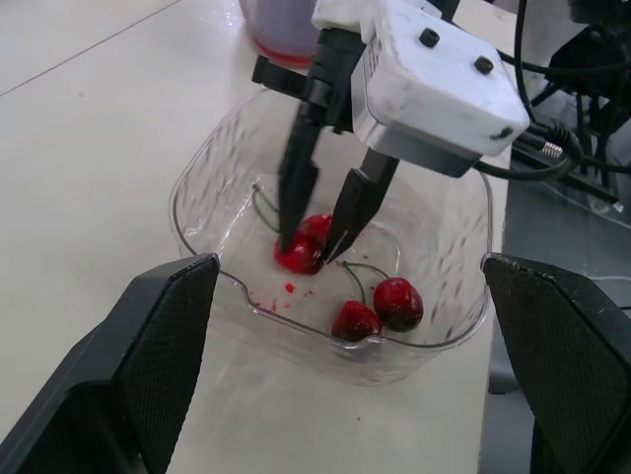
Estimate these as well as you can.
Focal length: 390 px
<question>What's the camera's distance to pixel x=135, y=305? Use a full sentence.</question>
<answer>Along the camera's viewing axis, pixel x=135, y=305 is 2.6 inches out.</answer>
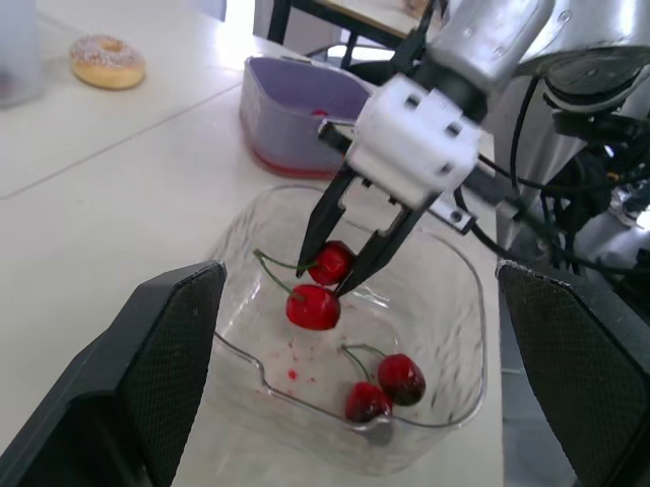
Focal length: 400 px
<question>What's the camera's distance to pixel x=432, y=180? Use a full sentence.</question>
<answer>Along the camera's viewing axis, pixel x=432, y=180 is 6.1 inches out.</answer>
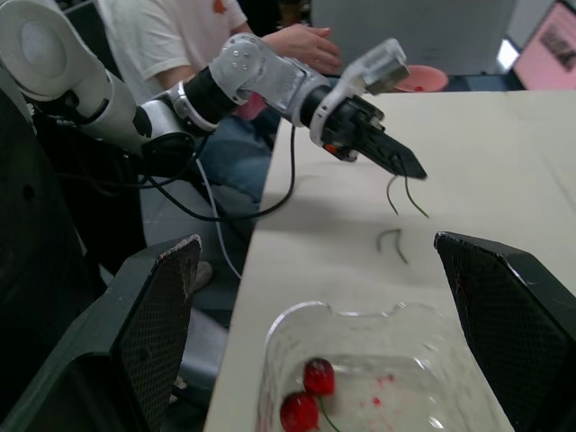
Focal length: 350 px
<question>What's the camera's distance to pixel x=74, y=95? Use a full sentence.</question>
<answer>Along the camera's viewing axis, pixel x=74, y=95 is 12.6 inches out.</answer>
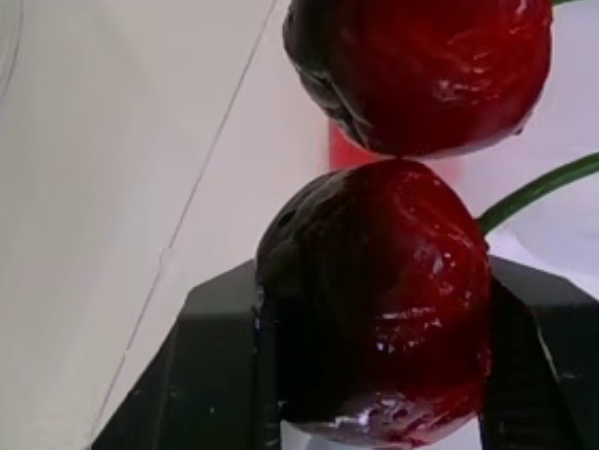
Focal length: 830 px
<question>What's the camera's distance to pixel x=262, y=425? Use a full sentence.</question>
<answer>Along the camera's viewing axis, pixel x=262, y=425 is 2.7 inches out.</answer>
